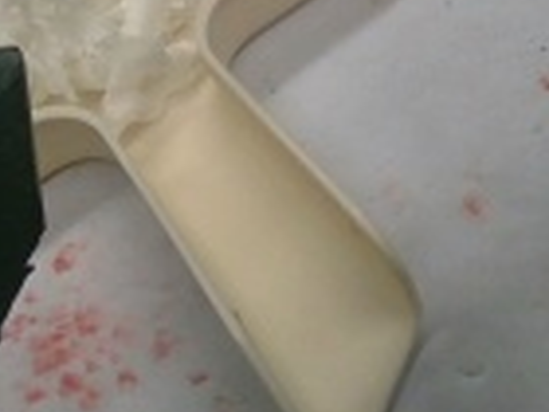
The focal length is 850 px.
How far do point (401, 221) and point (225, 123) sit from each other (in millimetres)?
43

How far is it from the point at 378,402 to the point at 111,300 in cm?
5.3

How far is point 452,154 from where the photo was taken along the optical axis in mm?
155

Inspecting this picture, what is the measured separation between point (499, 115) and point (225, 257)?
5.7 centimetres

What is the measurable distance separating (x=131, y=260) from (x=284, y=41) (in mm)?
56

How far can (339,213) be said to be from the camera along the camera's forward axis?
15.1 centimetres

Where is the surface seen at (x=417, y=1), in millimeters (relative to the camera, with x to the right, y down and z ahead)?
(30, -42, 174)

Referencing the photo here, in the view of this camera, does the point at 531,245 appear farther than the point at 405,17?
No

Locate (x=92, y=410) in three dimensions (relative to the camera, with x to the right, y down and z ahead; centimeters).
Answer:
(-3.1, 3.5, 14.9)

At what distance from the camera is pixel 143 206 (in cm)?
16.7

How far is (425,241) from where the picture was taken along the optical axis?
14.8 cm

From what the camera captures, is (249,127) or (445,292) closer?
(445,292)

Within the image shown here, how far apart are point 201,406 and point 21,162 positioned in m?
0.060

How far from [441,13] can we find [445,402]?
3.10 inches

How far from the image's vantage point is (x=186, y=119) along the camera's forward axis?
0.570 feet

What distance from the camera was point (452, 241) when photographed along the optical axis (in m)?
0.147

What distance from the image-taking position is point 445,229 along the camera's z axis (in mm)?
149

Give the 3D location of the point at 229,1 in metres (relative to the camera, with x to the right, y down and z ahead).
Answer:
(-0.009, -0.040, 0.164)

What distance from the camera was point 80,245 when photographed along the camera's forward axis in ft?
0.544

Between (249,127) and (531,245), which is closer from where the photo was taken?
(531,245)

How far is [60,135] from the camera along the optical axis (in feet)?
0.547
